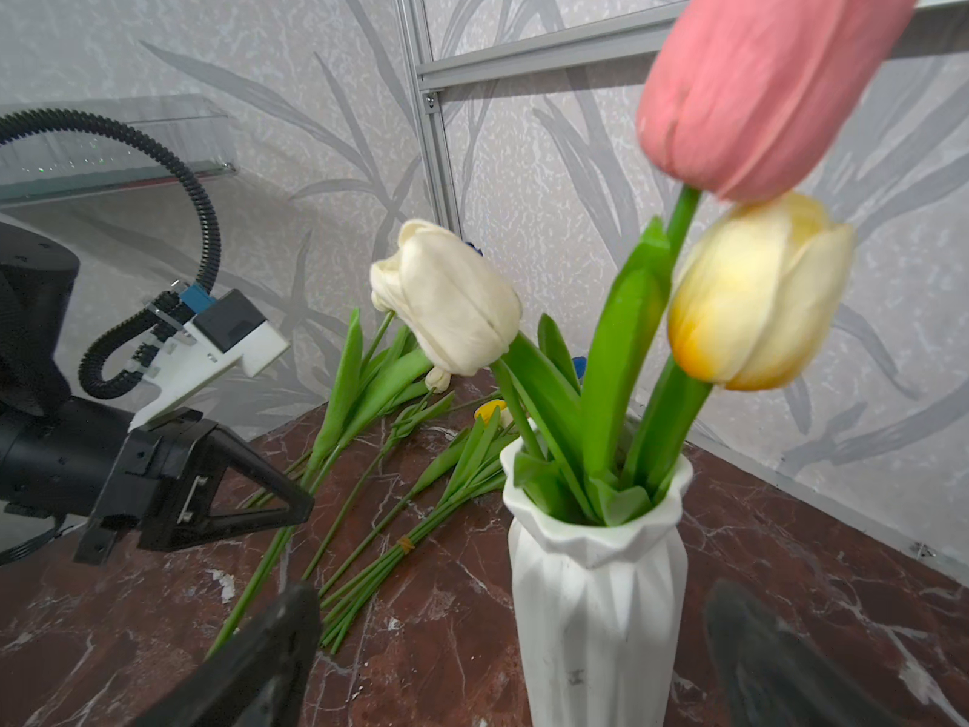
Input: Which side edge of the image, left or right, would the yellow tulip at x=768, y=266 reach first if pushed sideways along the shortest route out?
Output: right
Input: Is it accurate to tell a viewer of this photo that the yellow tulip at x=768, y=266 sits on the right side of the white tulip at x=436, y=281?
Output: yes
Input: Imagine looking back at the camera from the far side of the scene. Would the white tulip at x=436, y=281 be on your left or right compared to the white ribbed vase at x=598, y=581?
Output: right
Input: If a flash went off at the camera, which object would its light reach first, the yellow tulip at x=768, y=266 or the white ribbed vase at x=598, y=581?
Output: the yellow tulip
